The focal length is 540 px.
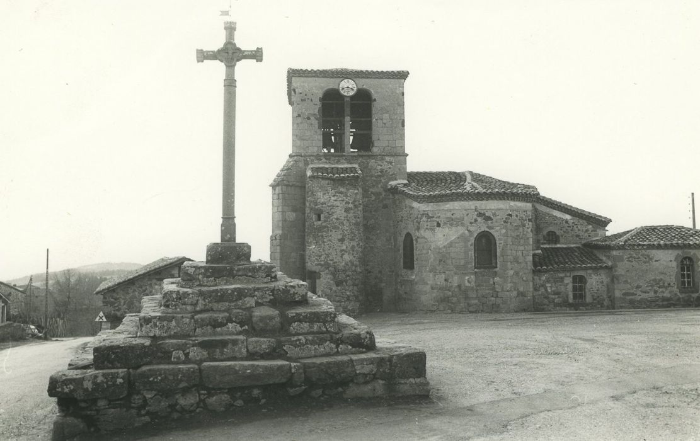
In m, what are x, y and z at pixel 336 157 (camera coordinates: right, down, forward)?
(-0.55, -2.50, 21.30)

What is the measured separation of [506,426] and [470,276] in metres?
13.1

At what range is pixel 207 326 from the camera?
6.57 m

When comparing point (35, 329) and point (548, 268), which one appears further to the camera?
point (35, 329)

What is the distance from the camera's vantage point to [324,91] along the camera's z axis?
70.4 ft

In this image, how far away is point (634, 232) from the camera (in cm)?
2105

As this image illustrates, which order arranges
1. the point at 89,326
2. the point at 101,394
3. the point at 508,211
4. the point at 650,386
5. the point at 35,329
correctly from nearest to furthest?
1. the point at 101,394
2. the point at 650,386
3. the point at 508,211
4. the point at 35,329
5. the point at 89,326

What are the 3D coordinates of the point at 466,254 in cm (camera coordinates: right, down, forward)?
(403, 116, 1859)

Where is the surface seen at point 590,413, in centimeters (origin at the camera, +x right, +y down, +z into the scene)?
(267, 215, 599)

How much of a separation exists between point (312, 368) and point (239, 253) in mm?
2293

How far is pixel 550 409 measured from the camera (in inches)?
243

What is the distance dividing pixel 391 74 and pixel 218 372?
17.7 m

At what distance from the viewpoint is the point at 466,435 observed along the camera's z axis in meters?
5.42

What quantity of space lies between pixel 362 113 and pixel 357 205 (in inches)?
179

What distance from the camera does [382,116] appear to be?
21766mm

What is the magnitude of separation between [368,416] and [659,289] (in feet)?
58.3

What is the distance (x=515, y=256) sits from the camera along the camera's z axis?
62.1 ft

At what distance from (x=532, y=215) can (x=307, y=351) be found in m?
16.1

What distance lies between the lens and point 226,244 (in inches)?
308

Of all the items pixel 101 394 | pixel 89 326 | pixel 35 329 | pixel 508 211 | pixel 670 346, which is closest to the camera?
pixel 101 394

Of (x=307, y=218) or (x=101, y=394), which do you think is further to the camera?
(x=307, y=218)

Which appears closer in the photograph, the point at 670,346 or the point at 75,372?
the point at 75,372

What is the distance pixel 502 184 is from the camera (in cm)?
2003
